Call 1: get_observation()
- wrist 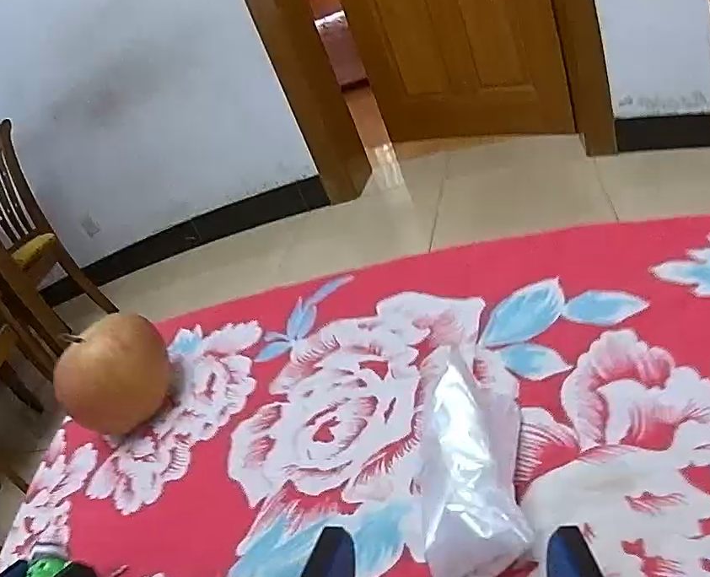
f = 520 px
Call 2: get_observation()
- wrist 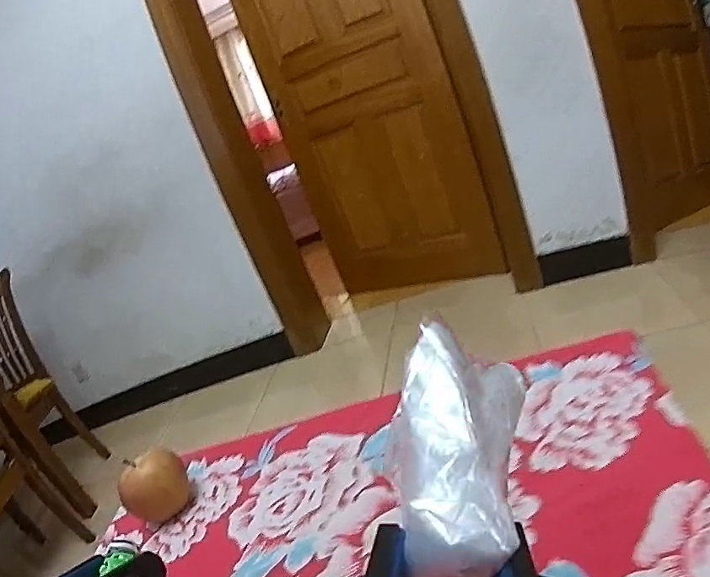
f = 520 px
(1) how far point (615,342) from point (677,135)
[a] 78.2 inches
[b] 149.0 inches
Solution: [a]
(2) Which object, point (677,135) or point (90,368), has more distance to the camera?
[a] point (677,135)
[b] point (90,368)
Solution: [b]
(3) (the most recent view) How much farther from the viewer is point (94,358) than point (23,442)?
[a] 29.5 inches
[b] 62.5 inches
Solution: [a]
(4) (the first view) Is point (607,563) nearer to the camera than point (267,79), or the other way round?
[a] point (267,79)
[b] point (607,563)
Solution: [b]
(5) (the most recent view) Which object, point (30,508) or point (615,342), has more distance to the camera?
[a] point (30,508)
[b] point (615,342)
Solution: [a]
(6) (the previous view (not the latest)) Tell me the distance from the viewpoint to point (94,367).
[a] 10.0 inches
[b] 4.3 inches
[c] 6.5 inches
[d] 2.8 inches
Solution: [a]
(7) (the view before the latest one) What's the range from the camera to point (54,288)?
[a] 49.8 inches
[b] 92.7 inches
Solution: [b]
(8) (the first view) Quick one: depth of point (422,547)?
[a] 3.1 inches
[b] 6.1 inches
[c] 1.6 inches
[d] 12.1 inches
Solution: [b]
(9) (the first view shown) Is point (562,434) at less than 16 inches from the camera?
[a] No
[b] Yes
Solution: [b]
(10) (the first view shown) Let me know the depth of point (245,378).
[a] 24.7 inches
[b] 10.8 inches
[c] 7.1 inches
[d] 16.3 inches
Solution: [b]
